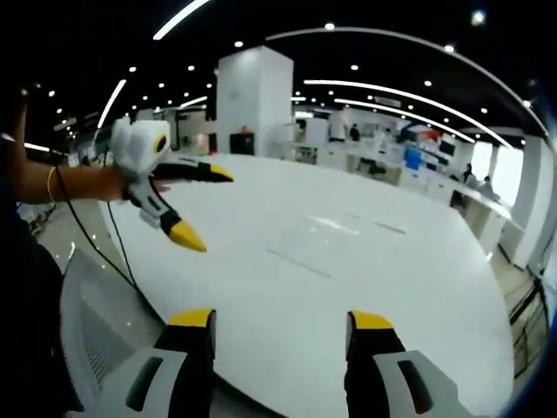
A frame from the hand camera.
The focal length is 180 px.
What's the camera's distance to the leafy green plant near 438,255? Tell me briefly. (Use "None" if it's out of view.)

None

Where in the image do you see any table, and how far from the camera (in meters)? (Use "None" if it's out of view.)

418,288, 0.31m

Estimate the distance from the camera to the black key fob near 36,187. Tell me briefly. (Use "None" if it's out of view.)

None

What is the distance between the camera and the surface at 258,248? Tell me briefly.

Around 0.43m.

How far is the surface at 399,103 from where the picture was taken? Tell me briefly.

Somewhere near 3.62m.

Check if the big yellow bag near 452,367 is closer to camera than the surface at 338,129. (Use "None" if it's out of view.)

None

